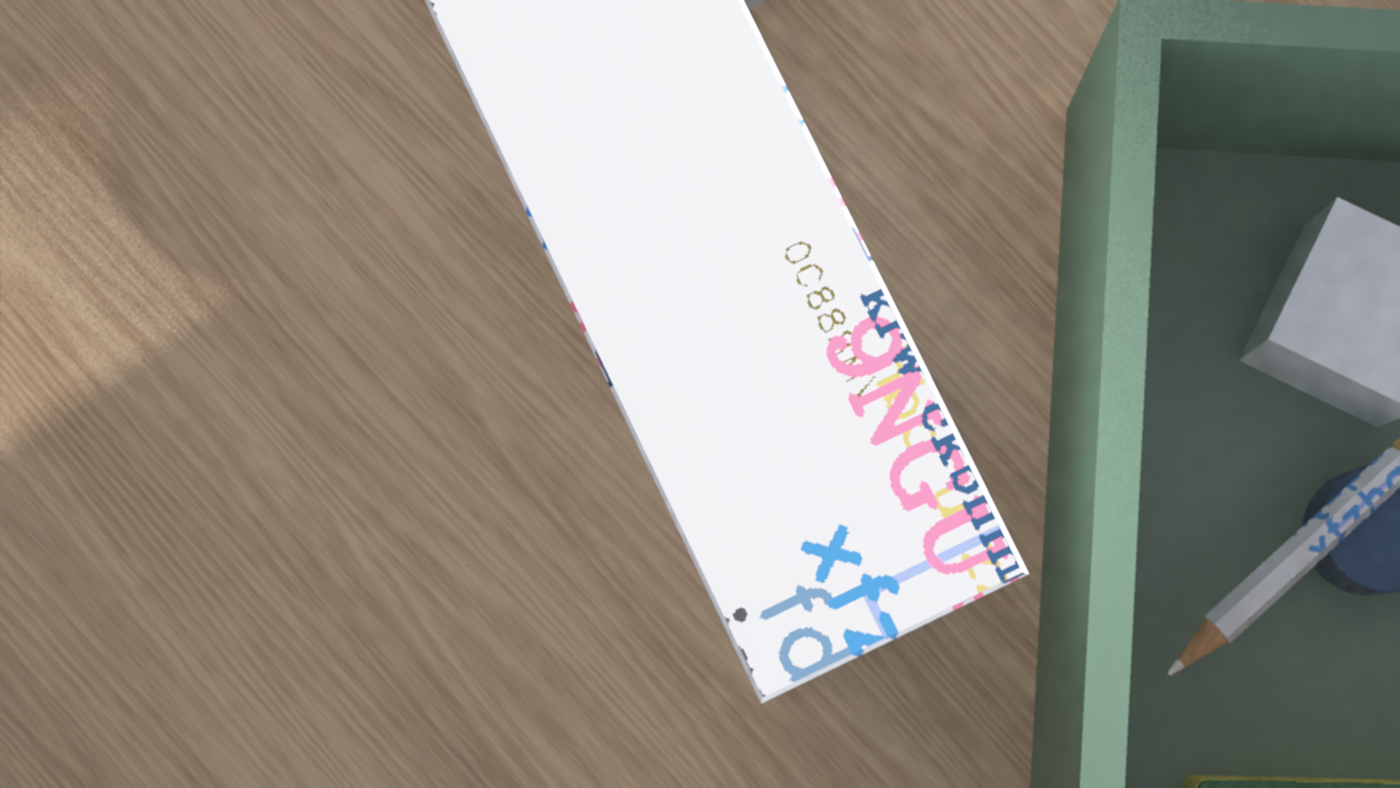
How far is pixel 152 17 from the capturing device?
27.93 inches

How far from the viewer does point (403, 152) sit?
701 mm

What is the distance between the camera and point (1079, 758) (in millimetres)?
557

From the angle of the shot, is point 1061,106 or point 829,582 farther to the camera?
point 1061,106

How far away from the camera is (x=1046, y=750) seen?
633 mm

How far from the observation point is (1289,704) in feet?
2.19

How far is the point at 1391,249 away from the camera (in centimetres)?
63.8

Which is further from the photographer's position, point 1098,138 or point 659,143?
point 1098,138

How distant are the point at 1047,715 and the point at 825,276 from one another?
0.812 ft

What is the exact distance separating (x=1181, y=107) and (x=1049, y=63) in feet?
0.22

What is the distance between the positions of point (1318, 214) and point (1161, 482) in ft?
0.29

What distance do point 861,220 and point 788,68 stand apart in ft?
0.17

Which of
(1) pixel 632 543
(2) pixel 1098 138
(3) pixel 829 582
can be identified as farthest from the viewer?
(1) pixel 632 543

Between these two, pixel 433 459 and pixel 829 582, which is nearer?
pixel 829 582

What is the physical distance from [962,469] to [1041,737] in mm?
246

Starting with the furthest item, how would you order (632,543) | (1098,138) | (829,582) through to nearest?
(632,543), (1098,138), (829,582)

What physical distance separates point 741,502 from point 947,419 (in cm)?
4.0

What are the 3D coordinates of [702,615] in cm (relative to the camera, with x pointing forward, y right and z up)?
(68.1, 0.1, -6.4)

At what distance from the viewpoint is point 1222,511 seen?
2.215 feet

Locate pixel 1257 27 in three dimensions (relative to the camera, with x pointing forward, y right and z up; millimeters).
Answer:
(572, 136, 89)

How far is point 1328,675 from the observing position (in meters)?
0.67

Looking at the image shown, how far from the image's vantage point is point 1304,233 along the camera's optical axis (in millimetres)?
674

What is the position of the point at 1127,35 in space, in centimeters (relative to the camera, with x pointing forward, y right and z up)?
(57.3, 10.5, 8.8)
